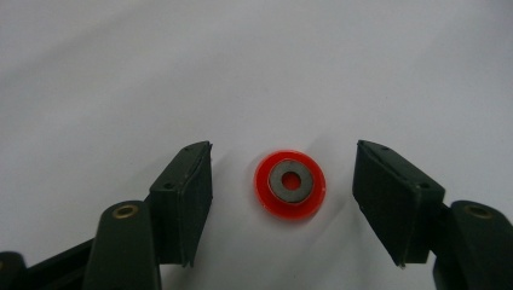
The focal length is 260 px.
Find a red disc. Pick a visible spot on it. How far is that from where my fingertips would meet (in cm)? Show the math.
Where the fingertips would meet: pixel (279, 162), depth ≈ 11.4 cm
Red disc: pixel (289, 210), depth ≈ 10.5 cm
Forward = object depth − fingertip depth = 10.5 − 11.4 = -0.9 cm
Right of the fingertips ≈ 0.4 cm
Down from the fingertips ≈ 1.9 cm
Total distance = √(forward² + right² + down²) = √((-0.9)² + 0.4² + 1.9²) = 2.1 cm
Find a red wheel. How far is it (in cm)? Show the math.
Pixel: (289, 183)
Edges: (254, 184), (324, 184)
Apparent size = 324 − 254 = 70 px
Physical size ≈ 2.9 cm
Distance = focal length × physical size ÷ apparent size = 260 × 2.9 ÷ 70 = 10.8 cm
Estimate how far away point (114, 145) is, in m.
0.116
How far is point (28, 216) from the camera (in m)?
0.100
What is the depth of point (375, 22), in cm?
16.5
